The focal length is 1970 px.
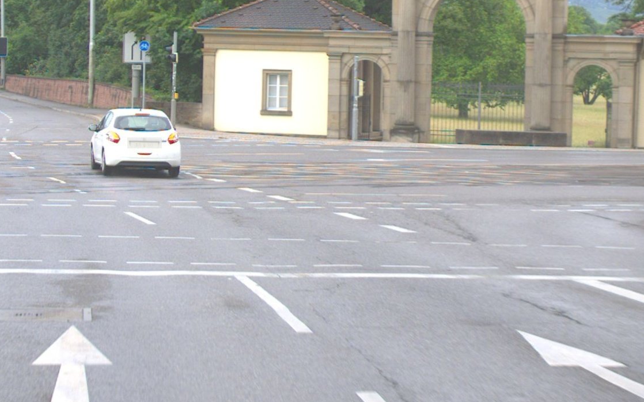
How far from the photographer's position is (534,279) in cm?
2056

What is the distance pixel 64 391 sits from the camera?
37.8ft

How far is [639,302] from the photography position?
1810 cm

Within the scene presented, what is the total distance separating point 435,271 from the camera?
69.5ft

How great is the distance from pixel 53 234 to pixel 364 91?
4940 cm

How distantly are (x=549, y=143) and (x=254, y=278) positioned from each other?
1816 inches

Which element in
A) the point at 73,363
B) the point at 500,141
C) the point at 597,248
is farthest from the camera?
the point at 500,141

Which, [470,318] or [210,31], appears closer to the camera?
[470,318]

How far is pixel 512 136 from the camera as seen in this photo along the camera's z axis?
211ft

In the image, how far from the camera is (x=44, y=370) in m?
12.5

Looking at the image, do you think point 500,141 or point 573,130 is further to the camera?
point 573,130

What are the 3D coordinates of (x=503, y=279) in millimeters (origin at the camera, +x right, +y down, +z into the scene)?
(1863, 795, 20395)

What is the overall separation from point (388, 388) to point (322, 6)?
6699 centimetres

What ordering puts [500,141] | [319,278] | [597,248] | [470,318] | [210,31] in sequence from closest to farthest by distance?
[470,318]
[319,278]
[597,248]
[500,141]
[210,31]

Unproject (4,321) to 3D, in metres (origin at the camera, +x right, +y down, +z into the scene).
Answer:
(-2.43, 0.92, 15.07)

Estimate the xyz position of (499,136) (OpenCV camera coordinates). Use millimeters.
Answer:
(5745, -2102, 64143)

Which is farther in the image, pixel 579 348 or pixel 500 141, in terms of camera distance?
pixel 500 141

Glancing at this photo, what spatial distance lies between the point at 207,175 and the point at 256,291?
27999mm

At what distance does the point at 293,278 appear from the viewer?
1988 centimetres

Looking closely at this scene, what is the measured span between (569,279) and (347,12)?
57.1 m

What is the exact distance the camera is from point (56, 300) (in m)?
16.7

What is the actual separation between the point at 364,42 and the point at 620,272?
52.9 m

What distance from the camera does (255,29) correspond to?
7694cm
